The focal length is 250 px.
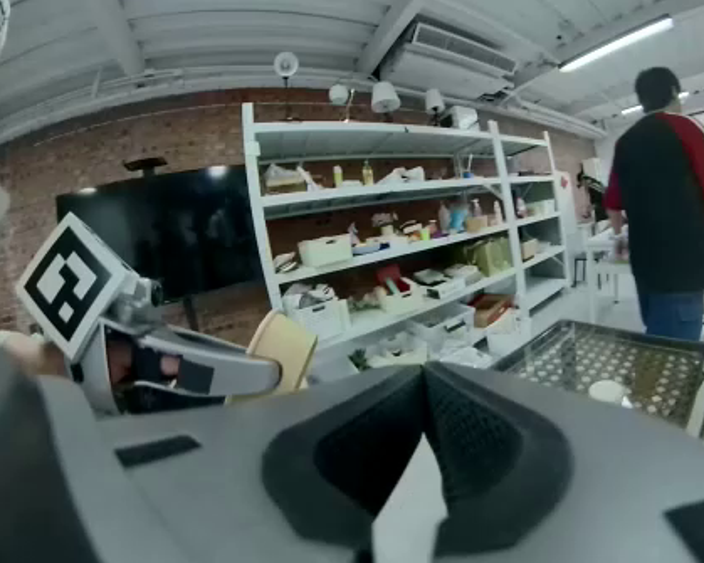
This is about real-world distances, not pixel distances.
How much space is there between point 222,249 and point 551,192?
3.300 m

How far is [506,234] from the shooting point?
2.049 meters

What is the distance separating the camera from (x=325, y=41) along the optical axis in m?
1.684

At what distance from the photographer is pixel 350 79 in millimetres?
1857

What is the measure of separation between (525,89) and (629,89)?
1888 mm

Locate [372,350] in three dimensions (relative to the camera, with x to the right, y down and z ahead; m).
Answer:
(0.139, 0.516, 1.907)

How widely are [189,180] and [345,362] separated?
1636 millimetres

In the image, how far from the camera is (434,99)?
5.325 ft

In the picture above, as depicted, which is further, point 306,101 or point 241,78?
point 306,101

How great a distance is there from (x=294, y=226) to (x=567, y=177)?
3248 millimetres

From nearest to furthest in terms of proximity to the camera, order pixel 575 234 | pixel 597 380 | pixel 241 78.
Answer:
1. pixel 597 380
2. pixel 241 78
3. pixel 575 234

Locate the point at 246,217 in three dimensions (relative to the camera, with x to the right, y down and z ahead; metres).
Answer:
(-0.663, -0.372, 1.543)

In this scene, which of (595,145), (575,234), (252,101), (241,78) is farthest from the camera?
(595,145)

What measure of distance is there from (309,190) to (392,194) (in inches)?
33.19

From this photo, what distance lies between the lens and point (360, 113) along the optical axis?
2.084 meters

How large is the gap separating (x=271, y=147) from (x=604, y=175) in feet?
21.460

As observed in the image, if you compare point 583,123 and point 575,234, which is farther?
point 583,123

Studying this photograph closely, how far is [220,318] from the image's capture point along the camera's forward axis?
6.425 feet

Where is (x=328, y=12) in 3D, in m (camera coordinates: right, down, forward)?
(-0.335, -2.018, 1.347)

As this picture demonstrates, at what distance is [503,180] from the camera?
1838 millimetres

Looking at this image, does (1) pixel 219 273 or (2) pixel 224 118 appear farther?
(2) pixel 224 118

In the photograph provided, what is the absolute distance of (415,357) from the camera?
175.6 centimetres

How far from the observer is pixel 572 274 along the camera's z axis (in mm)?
2421
